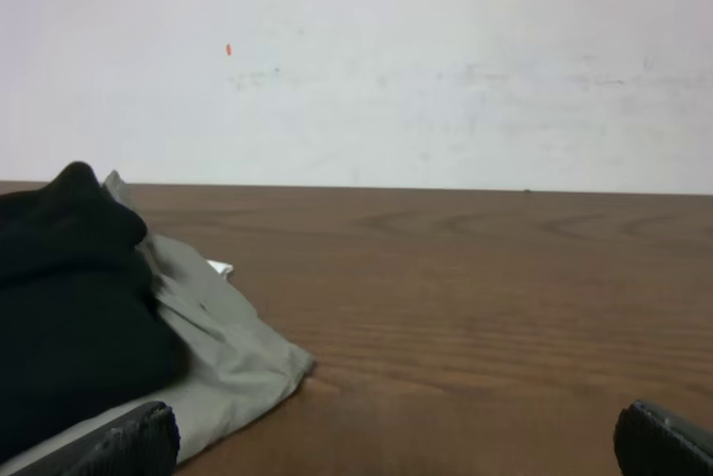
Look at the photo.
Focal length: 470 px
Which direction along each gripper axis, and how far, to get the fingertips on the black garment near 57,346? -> Left by 17.6 centimeters / down by 7.4 centimeters / forward by 12.5 centimeters.
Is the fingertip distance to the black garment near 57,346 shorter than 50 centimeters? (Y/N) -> Y.
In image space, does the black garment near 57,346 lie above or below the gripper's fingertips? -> Above.
